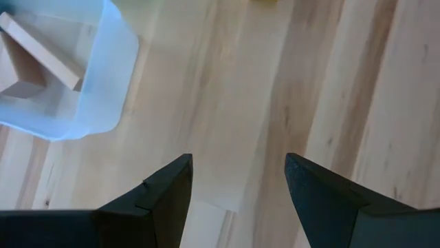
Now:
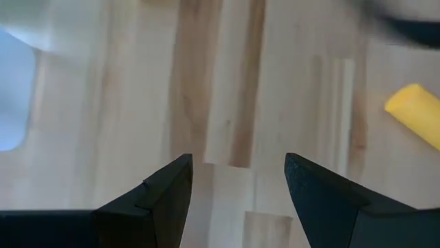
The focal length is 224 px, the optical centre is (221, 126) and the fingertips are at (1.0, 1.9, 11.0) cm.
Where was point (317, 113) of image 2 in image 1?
out of view
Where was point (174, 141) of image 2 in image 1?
[269, 151]
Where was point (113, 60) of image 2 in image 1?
[214, 62]
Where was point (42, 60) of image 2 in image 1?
[144, 48]
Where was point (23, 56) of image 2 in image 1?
[128, 44]
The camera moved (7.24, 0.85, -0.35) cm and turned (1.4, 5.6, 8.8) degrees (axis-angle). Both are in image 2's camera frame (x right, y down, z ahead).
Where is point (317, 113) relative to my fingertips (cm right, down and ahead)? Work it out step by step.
Match in image 1: out of view, so can't triangulate
Estimated depth ≈ 20.6 cm
Right of the camera = (x − centre x) × depth ÷ focal length = (317 − 221) × 20.6 ÷ 224 = 8.8 cm
Down from the camera = (y − centre y) × depth ÷ focal length = (113 − 126) × 20.6 ÷ 224 = -1.2 cm
From the fingertips = (right, down, depth) − fingertips = (8.8, -1.2, 20.6) − (1.0, 1.9, 11.0) = (7.8, -3.1, 9.6) cm
Between the fingers? no
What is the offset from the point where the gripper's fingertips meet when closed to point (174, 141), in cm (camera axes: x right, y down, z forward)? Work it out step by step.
Match in image 1: (269, 151)
Lens distortion: small
Without the rotation = (269, 151) rotated by (-1.4, -5.6, -8.8) degrees = (250, 150)
Disparity in x = 250 − 174 = 76 px
Pixels from centre = 250 − 221 = 29 px
Depth = (focal length × move right − pixels from centre × move ahead) ÷ disparity = (224 × 7.24 − 29 × (-0.35)) ÷ 76 = (1621.76 − (-10.15)) ÷ 76 = 1631.91 ÷ 76 = 21.5 cm
Right of the camera = (x − centre x) × depth ÷ focal length = (174 − 221) × 21.5 ÷ 224 = -4.5 cm
Down from the camera = (y − centre y) × depth ÷ focal length = (141 − 126) × 21.5 ÷ 224 = 1.4 cm
From the fingertips = (right, down, depth) − fingertips = (-4.5, 1.4, 21.5) − (1.0, 1.9, 11.0) = (-5.5, -0.5, 10.5) cm
Between the fingers? no
